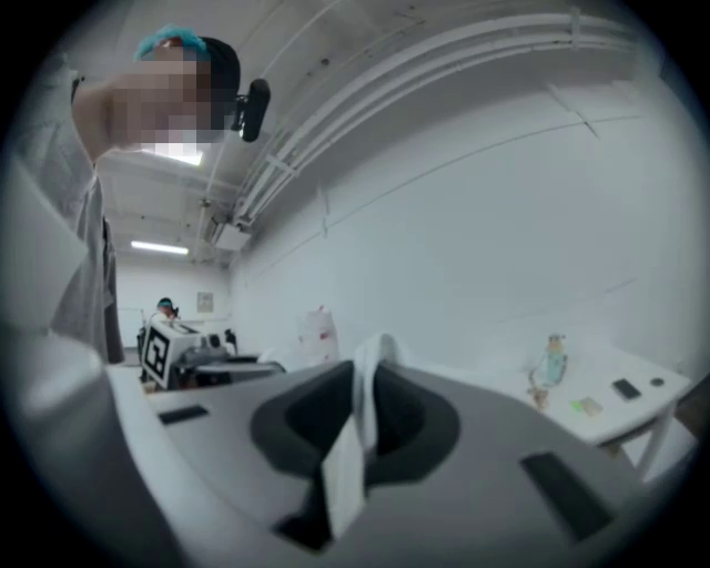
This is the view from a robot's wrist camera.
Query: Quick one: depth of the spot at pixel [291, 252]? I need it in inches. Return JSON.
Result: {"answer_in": 82.6}
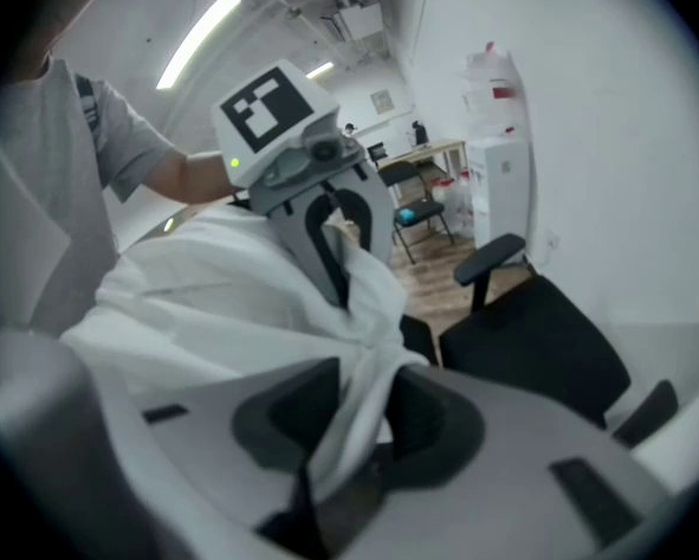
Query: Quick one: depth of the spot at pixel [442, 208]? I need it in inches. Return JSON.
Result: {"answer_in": 49.8}
